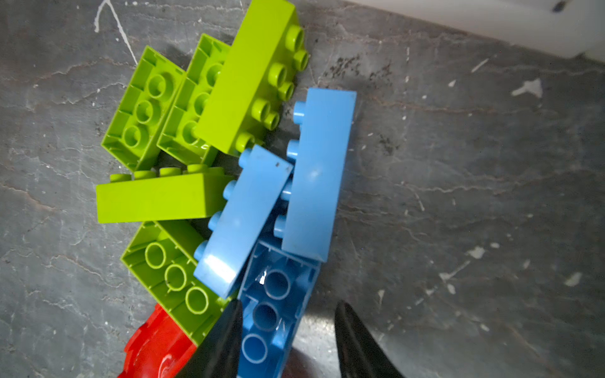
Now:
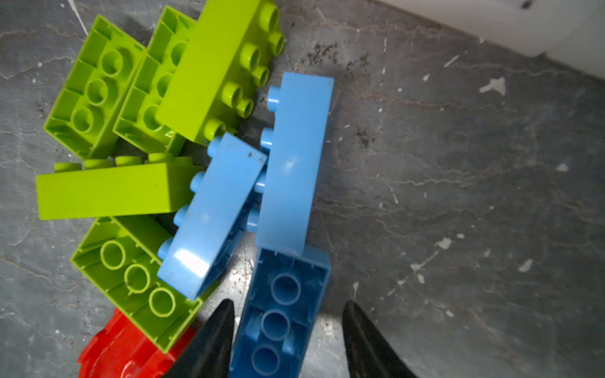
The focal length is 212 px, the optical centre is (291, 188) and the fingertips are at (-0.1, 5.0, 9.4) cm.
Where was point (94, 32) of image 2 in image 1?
[142, 60]
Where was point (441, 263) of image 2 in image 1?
[474, 273]
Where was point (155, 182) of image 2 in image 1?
[192, 191]
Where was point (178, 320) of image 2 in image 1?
[210, 318]
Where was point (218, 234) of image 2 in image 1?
[248, 238]
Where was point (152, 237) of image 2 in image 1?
[189, 240]
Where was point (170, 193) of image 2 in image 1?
[206, 200]
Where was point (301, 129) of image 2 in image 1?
[325, 140]
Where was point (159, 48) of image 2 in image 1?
[196, 71]
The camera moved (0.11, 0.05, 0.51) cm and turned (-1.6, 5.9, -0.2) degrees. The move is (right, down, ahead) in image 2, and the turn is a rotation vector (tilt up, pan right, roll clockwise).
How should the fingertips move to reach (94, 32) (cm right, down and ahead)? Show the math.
In image 1: (142, 60)
Lens distortion: small, but non-square pixels can throw off triangulation
Estimated depth ≈ 10.7 cm
Right of the camera ≈ -10.0 cm
Down from the camera ≈ -7.5 cm
Offset = (right, down, depth) − fingertips = (-10.0, -7.5, 10.7) − (-0.1, 5.0, 9.4) = (-9.9, -12.5, 1.3) cm
If I closed now, would that point be between the fingertips? no
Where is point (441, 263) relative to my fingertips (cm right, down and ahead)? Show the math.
In image 1: (474, 273)
Lens distortion: small
Corrected for the turn = (474, 273) rotated by (1.6, -5.9, 0.2) degrees = (437, 261)
Disparity in x = 437 − 441 = -4 px, too small to triangulate
Estimated depth ≈ 10.5 cm
Right of the camera ≈ 7.5 cm
Down from the camera ≈ 3.5 cm
Offset = (right, down, depth) − fingertips = (7.5, 3.5, 10.5) − (-0.1, 5.0, 9.4) = (7.6, -1.5, 1.1) cm
If I closed now, would that point be between the fingertips? no
